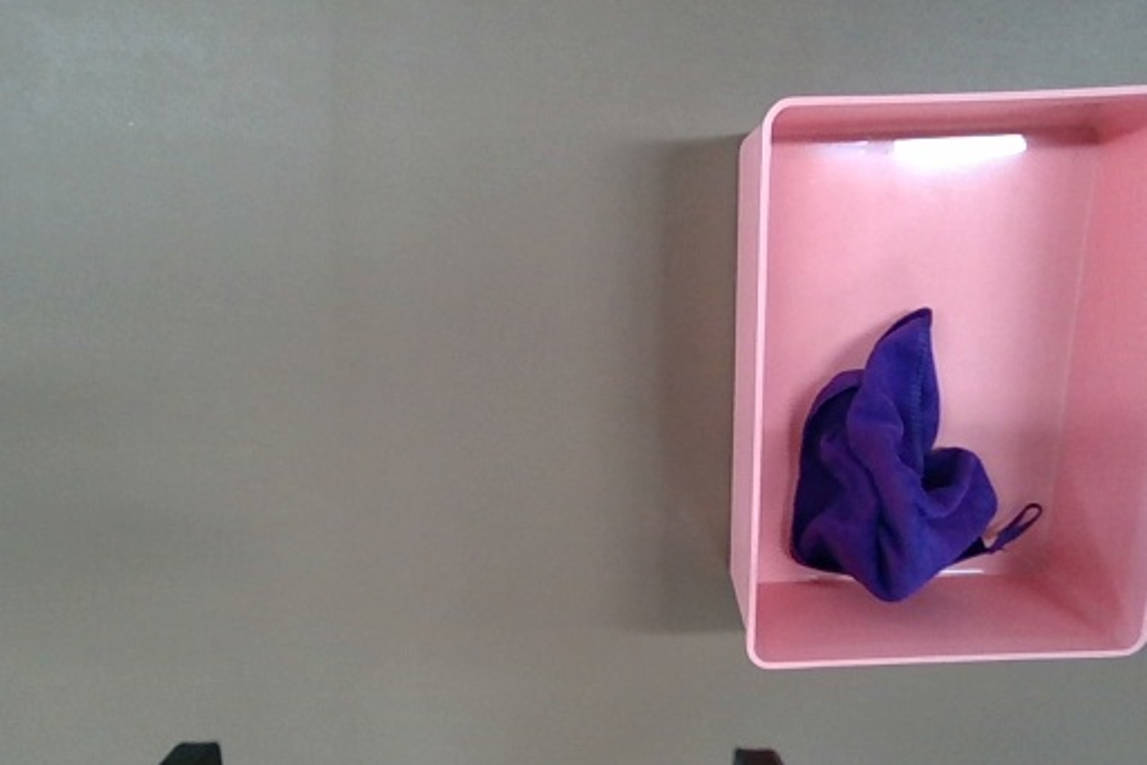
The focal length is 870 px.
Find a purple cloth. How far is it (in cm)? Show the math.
Position in the image: (886, 475)
Endpoints: (831, 379), (938, 571)
Apparent size = √((938 − 831)² + (571 − 379)²) = 220 px
True size ≈ 13.3 cm
Distance = focal length × true size / apparent size = 870 × 13.3 / 220 = 52.6 cm
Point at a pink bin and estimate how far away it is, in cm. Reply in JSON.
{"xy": [1141, 361], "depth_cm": 49.7}
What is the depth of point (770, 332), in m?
0.558
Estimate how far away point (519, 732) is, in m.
0.642
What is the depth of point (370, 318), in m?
0.558
